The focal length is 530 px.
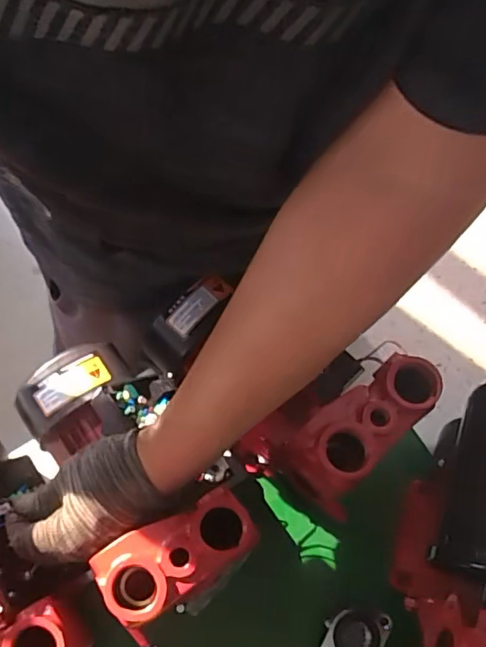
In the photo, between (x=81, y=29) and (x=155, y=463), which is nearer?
(x=81, y=29)

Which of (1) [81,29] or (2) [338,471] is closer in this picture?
(1) [81,29]

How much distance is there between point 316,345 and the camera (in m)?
0.324

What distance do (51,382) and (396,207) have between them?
0.310m

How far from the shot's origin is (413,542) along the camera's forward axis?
0.537 metres

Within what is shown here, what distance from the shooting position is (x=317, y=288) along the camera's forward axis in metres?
0.316

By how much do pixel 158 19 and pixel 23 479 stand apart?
364mm

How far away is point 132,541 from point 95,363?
0.178 meters

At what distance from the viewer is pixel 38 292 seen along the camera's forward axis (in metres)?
1.426

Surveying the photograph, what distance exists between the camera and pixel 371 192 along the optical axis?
0.302 metres

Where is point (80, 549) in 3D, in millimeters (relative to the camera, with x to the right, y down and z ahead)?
(-117, 163, 348)

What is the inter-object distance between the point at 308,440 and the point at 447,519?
5.00 inches

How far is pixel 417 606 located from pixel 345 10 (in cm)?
47.1

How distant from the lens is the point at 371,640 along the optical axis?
48.8 centimetres

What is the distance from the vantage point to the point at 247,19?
25.6 centimetres

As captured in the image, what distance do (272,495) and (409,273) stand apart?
1.054ft

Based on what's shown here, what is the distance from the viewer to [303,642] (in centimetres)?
48.9

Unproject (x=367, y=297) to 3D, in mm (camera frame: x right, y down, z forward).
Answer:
(67, -9, 315)

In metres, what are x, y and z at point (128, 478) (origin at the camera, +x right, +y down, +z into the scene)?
(-0.080, 0.111, 0.354)

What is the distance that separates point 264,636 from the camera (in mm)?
495
